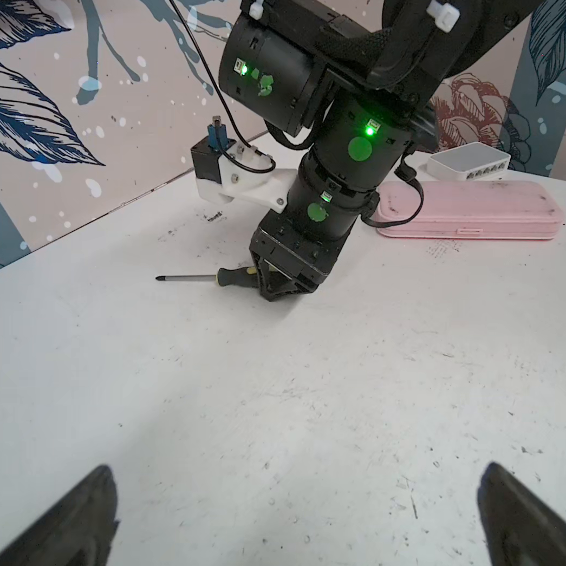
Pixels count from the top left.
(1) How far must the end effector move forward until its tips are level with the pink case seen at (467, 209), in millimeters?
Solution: Roughly 340 millimeters.
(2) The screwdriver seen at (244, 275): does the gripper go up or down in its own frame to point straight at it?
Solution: Down.
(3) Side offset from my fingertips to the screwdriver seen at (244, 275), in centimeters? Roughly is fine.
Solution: Left: 5 centimeters.
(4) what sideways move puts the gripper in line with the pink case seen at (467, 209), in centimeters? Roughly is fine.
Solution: Right: 20 centimeters.
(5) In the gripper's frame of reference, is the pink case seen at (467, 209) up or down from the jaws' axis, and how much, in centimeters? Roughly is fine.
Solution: Down: 4 centimeters.
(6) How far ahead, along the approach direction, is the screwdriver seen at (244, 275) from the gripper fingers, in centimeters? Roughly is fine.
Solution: Roughly 27 centimeters.
